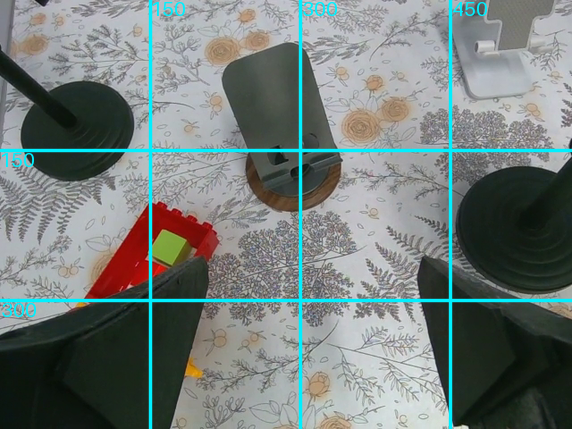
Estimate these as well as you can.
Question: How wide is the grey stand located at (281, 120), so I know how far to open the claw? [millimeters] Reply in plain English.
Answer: The width across the grey stand located at (281, 120) works out to 67 mm.

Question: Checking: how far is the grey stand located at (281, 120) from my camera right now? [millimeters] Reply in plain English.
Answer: The distance between the lens and the grey stand located at (281, 120) is 301 mm.

